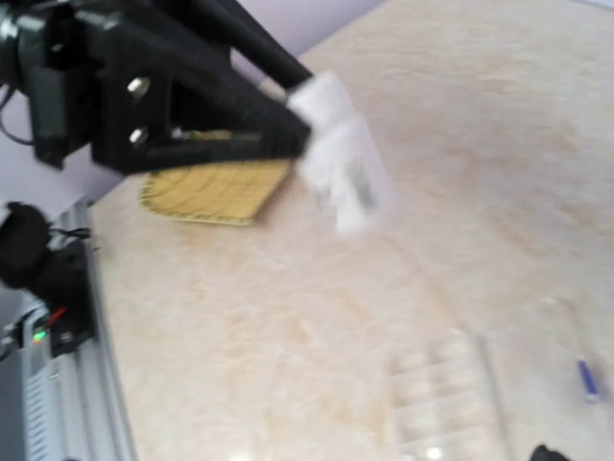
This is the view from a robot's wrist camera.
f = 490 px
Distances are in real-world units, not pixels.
Next, the distance between the spot at <113, 156> and the spot at <168, 369>. Answer: 0.322 m
Which is farther out, the spot at <426, 81> or the spot at <113, 156>? Answer: The spot at <426, 81>
How far is the spot at <426, 81> from the spot at <289, 206>? Answer: 0.231 m
Measure the straight-line distance from the spot at <433, 264> to the spot at <541, 402>. Answer: 0.147 m
Say the depth of the spot at <168, 369>. Answer: 0.453 m
